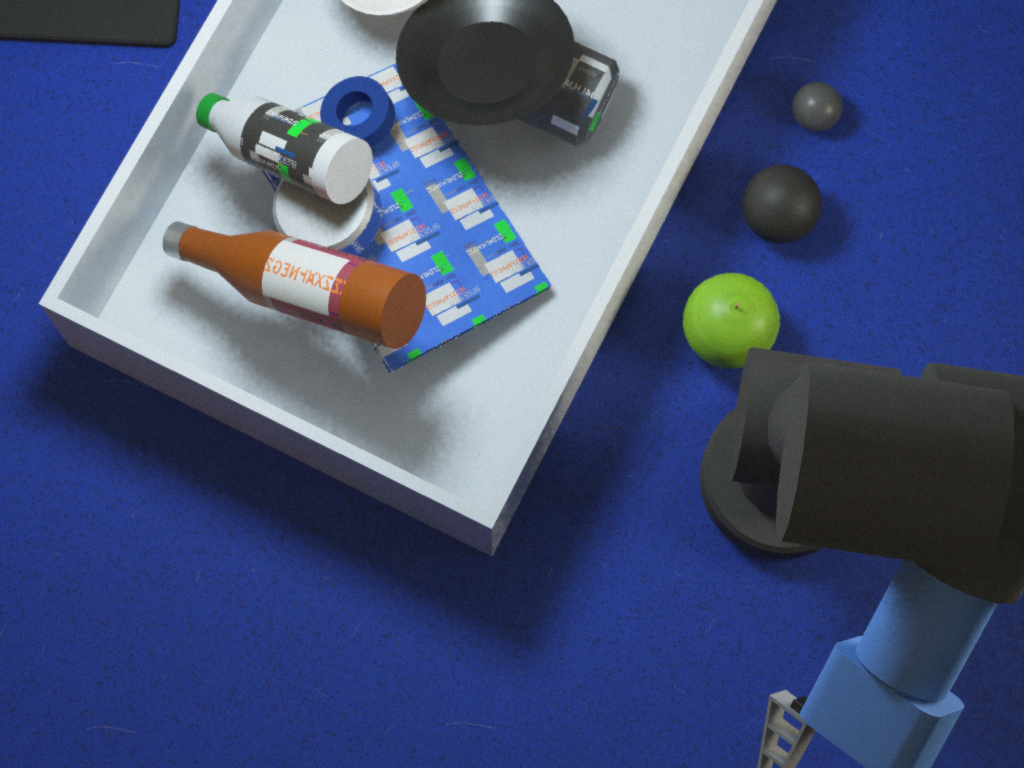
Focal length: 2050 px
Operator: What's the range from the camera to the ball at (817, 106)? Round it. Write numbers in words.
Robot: six feet
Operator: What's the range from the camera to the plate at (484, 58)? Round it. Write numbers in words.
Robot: six feet
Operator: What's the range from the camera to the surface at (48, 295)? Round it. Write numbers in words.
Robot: five feet
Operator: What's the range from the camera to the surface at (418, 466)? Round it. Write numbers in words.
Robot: six feet
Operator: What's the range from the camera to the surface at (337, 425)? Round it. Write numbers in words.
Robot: six feet
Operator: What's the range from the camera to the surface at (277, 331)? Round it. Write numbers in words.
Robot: six feet
